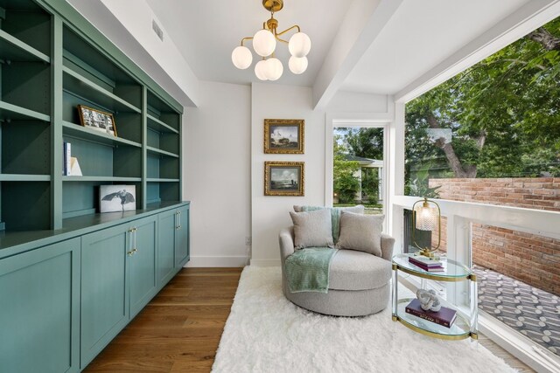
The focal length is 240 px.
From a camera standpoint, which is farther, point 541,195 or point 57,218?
point 541,195

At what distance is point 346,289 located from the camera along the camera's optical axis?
81.2 inches

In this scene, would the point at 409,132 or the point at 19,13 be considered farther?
the point at 409,132

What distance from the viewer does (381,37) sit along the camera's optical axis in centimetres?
202

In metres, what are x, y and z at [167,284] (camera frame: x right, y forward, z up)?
(-1.34, 2.84, -1.17)

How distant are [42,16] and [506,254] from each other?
349 cm

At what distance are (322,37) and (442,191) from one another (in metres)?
1.99

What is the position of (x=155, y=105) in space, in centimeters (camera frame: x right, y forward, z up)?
(-155, 296, 101)

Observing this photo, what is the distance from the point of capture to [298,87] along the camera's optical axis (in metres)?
3.32

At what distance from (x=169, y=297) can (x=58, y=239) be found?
61.9 inches

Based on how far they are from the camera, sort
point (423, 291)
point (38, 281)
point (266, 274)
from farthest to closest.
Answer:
point (266, 274)
point (423, 291)
point (38, 281)

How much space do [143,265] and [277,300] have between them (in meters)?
1.28

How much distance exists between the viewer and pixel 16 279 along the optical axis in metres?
1.02

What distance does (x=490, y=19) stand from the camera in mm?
1746

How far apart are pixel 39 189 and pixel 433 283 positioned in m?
3.39

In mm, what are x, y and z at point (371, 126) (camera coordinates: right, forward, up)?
(1302, 3387, 860)

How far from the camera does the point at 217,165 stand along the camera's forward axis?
3406 millimetres

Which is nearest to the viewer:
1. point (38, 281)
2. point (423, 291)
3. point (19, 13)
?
point (38, 281)

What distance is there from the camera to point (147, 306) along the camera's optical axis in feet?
7.68

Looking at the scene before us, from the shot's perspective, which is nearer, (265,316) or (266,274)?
(265,316)

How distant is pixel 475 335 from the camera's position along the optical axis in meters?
1.68

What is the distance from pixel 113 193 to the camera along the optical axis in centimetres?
216

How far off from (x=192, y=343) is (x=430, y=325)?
71.2 inches
